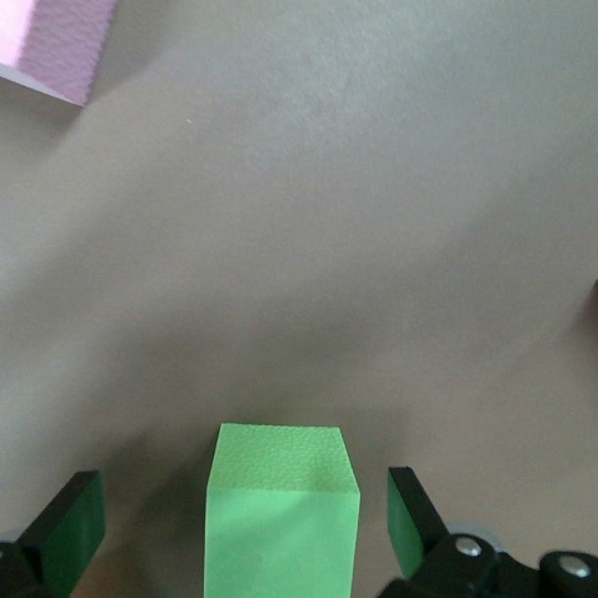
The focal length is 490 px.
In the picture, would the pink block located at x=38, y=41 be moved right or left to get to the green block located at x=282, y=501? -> Right.
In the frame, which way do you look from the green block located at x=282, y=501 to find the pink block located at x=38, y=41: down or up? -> Up.
